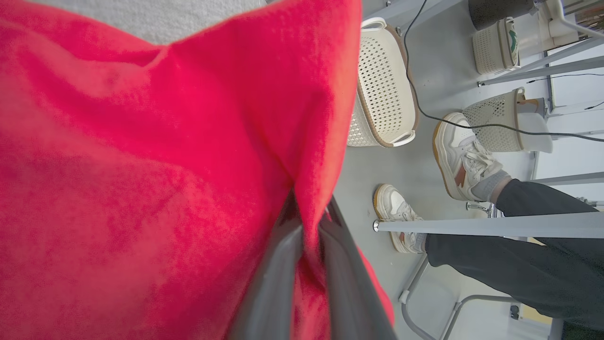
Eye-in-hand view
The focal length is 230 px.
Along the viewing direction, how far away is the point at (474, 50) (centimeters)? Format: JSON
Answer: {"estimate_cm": 137.3}
